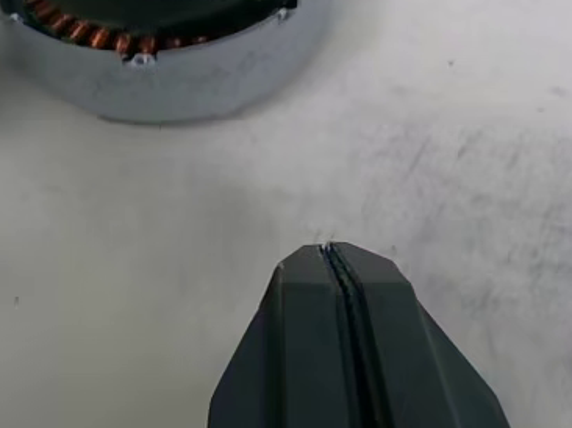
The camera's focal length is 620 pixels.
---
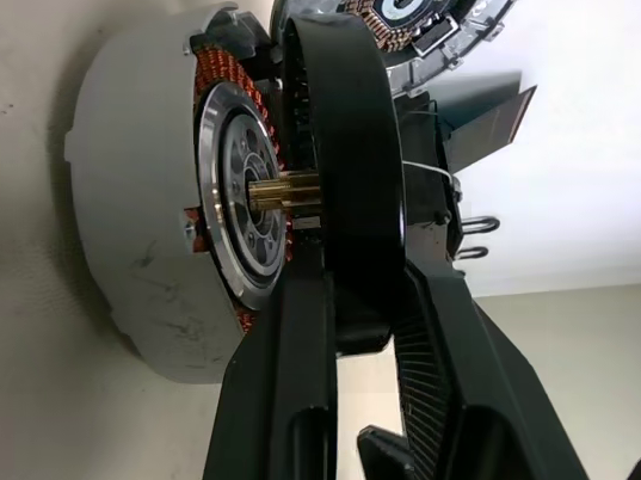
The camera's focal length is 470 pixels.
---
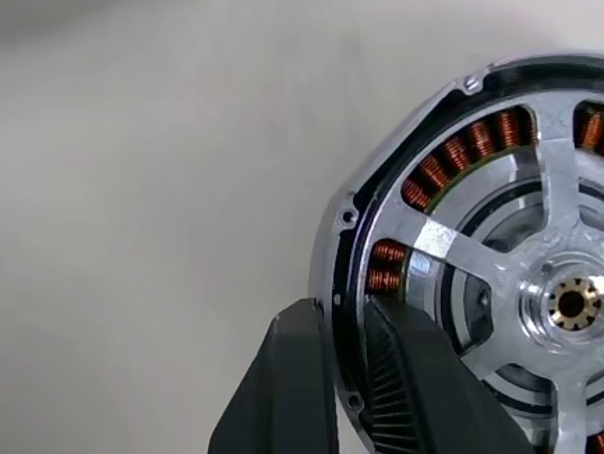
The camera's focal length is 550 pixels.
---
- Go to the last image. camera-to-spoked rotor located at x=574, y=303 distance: 97 millimetres
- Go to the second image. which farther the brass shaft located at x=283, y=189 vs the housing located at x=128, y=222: The brass shaft
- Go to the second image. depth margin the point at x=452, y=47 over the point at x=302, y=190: 61 millimetres
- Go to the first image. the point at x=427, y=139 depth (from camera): 160 millimetres
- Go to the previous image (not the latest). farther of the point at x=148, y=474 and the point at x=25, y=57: The point at x=148, y=474
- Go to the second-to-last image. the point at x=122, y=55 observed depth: 90 millimetres
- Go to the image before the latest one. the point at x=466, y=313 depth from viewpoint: 70 millimetres
